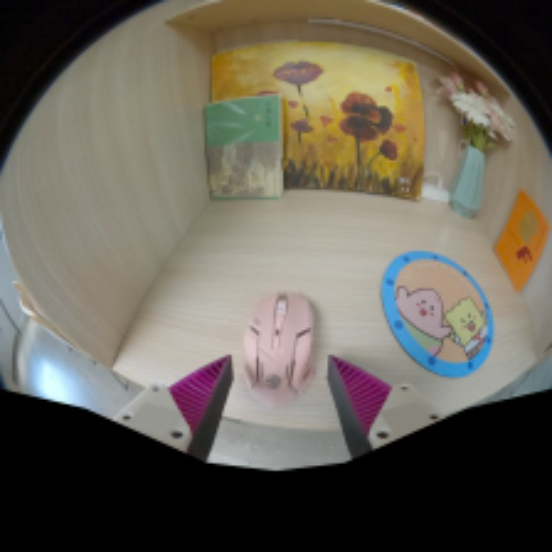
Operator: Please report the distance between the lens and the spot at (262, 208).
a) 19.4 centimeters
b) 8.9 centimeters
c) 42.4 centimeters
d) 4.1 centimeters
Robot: c
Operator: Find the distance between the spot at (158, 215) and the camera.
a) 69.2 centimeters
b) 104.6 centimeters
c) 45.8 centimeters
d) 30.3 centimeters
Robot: d
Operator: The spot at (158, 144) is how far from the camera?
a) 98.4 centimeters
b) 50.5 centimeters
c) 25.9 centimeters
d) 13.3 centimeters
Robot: c
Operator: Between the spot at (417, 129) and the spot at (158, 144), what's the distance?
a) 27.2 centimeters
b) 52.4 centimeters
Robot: b
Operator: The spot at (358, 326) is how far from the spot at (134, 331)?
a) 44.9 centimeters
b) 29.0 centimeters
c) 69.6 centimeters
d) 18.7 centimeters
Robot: b
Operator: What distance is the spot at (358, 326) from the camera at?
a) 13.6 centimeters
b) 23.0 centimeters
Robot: b
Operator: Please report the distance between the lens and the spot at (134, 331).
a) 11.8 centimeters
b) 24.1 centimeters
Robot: b
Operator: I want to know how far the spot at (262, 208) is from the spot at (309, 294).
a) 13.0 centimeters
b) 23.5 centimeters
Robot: b
